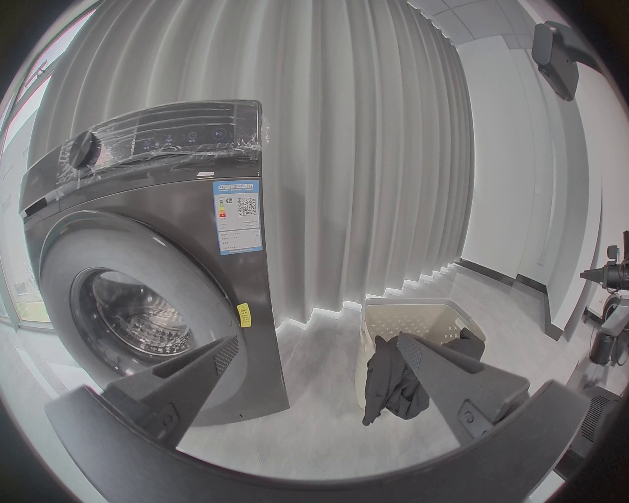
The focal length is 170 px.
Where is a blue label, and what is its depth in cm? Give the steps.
Pixel: (237, 215)
Edges: (215, 218), (260, 216)
Apparent span = √((260 − 215)² + (218 − 216)²) = 45 px
Actual span ≈ 6.7 cm
Distance = focal length × actual span ÷ apparent span = 170 × 6.7 ÷ 45 = 25.3 cm
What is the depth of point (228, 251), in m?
0.247
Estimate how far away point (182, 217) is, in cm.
20.4
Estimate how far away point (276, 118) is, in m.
0.592
